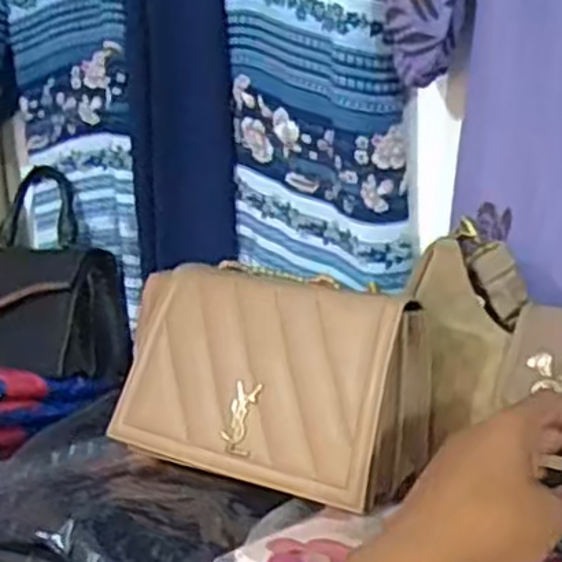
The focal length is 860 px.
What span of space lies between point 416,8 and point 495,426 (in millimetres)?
349

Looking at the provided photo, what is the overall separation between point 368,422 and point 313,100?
0.300 meters

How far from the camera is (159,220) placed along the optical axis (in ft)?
2.774

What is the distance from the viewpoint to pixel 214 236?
0.830 metres

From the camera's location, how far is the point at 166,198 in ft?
2.755

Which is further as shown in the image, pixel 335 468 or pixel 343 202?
pixel 343 202

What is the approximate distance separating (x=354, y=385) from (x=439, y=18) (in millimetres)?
277

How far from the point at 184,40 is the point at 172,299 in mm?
287

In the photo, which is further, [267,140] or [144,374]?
[267,140]

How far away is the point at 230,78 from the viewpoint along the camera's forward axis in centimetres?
80.2

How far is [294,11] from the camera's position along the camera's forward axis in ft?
2.388

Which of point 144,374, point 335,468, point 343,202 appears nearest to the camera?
point 335,468

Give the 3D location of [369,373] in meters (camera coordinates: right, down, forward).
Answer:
(0.056, 0.059, 0.541)

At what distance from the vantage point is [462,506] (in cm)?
36.9

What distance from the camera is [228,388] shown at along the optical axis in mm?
587

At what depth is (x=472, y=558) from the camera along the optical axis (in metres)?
0.361

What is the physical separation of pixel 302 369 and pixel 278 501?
9.0 cm

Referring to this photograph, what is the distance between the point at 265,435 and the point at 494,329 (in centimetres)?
18.1

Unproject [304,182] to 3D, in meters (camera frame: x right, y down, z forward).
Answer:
(0.020, -0.082, 0.754)

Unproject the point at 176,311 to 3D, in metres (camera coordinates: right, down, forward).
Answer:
(-0.077, 0.024, 0.635)

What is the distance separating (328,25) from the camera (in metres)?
0.702

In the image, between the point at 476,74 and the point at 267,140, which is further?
the point at 267,140

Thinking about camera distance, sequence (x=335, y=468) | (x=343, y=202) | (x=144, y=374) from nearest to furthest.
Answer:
(x=335, y=468) < (x=144, y=374) < (x=343, y=202)
